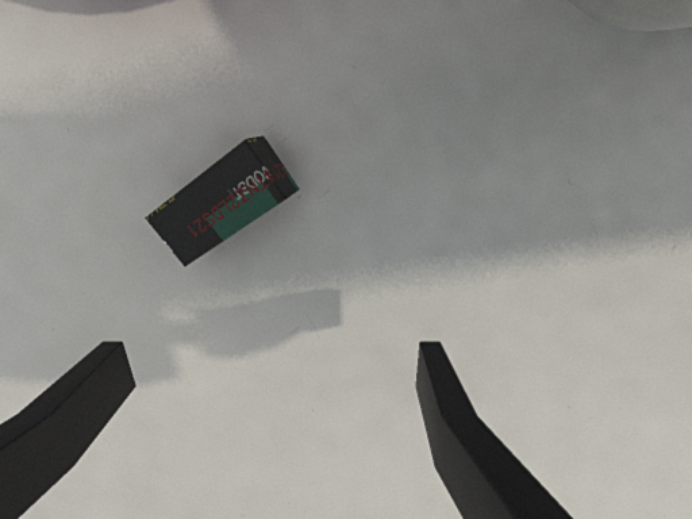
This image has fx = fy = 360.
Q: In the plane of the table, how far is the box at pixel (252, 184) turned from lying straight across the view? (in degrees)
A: 33
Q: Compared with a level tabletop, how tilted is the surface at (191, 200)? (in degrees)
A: 0
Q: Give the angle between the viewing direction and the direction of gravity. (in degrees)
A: 24
